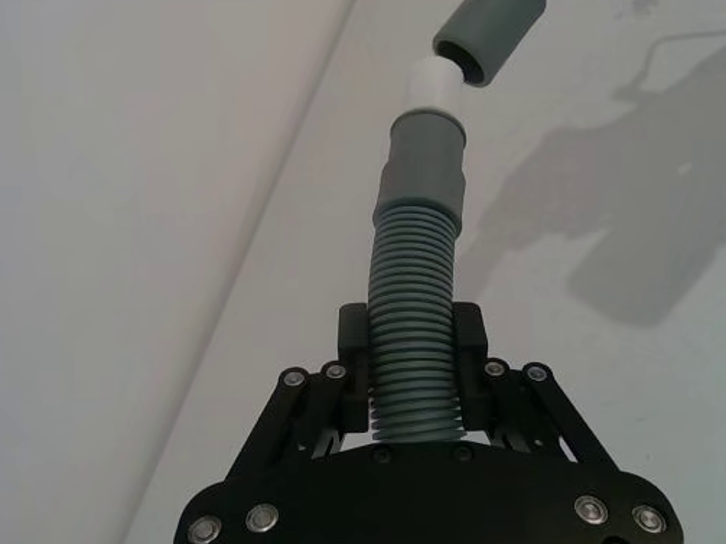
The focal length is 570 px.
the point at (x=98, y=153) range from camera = 36cm
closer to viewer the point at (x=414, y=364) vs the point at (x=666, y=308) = the point at (x=414, y=364)
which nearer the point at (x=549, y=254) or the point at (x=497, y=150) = the point at (x=549, y=254)
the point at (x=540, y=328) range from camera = 29cm
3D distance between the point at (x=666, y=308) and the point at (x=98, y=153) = 34cm
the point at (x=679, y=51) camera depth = 34cm
